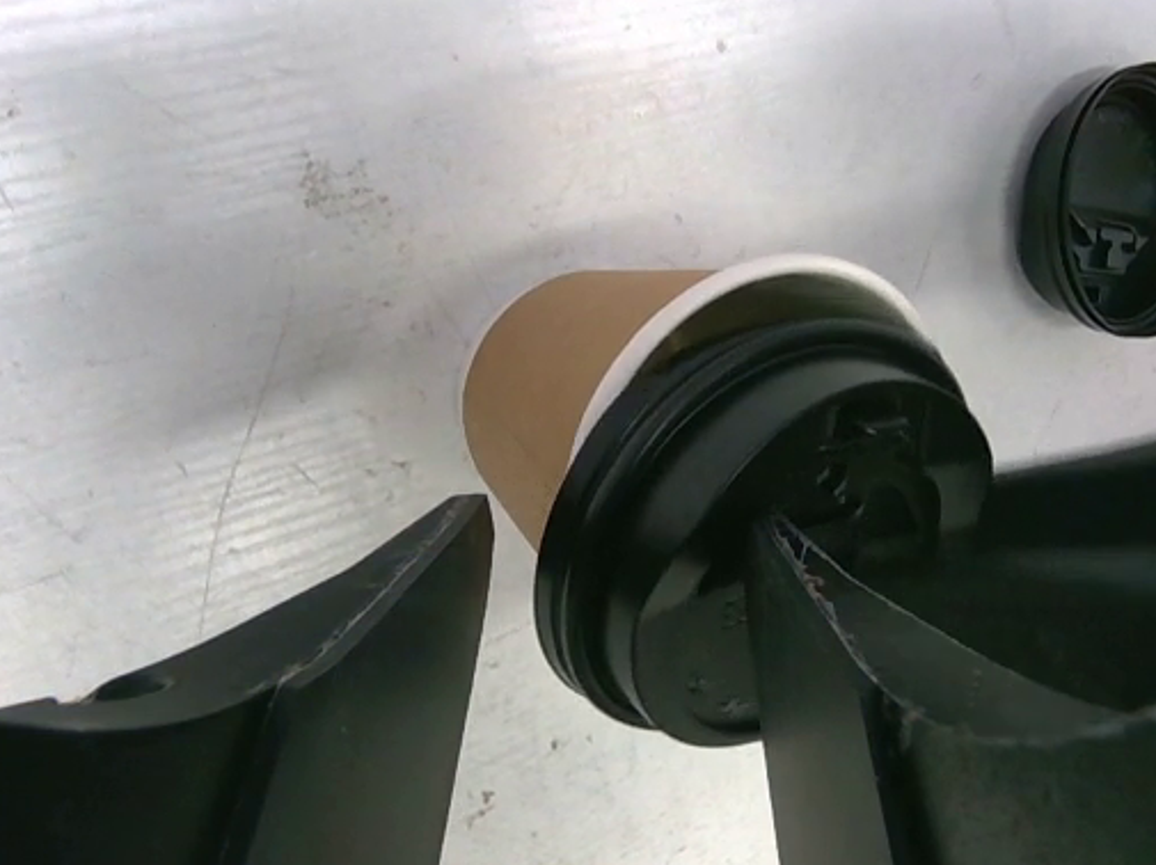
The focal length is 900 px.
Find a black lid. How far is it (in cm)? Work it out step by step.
Pixel: (1129, 170)
Opposite edges: (1112, 332), (1139, 68)
Span in the image = √((1139 − 1112)² + (332 − 68)²) = 265 px
Actual span ≈ 8.8 cm
Depth = focal length × actual span ÷ span in the image = 900 × 8.8 ÷ 265 = 29.9 cm
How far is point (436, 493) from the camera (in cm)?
22.7
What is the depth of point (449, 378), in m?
0.222
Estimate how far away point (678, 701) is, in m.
0.152
